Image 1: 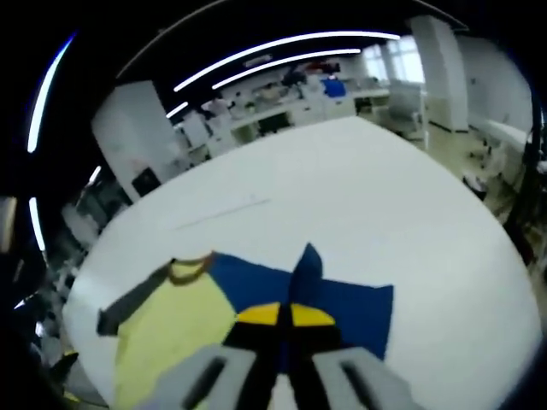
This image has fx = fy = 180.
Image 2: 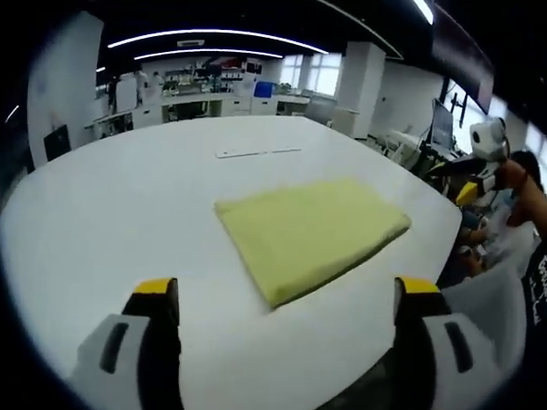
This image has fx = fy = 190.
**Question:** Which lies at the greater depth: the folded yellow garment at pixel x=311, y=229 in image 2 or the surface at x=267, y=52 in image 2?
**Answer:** the surface at x=267, y=52 in image 2

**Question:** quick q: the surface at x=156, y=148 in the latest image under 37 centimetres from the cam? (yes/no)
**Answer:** no

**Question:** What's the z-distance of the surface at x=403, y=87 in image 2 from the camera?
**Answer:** 308.3 centimetres

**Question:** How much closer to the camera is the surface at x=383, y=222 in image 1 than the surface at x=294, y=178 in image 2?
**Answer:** 21.1 centimetres

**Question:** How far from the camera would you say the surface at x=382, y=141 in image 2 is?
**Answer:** 277.1 centimetres

